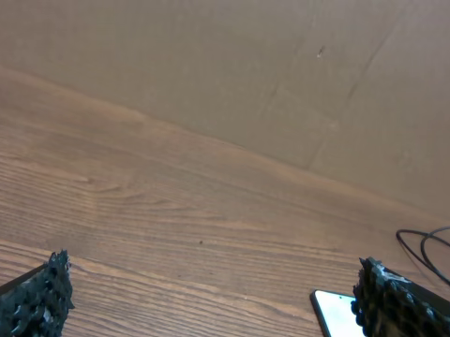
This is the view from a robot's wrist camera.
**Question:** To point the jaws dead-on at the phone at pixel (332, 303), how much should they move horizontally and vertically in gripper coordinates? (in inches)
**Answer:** The gripper should go 5.1 in right and 8.5 in down.

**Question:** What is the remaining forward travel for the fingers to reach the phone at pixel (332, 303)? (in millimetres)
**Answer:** Close to 169 mm.

